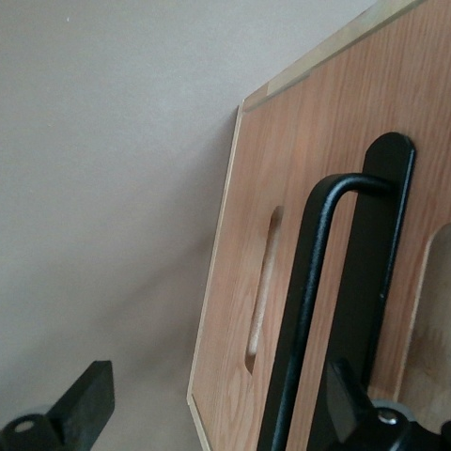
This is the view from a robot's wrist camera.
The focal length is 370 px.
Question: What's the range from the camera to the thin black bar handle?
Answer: 0.147 m

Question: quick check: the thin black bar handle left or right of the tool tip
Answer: Right

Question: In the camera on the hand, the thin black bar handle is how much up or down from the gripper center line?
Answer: Up 0.069 m

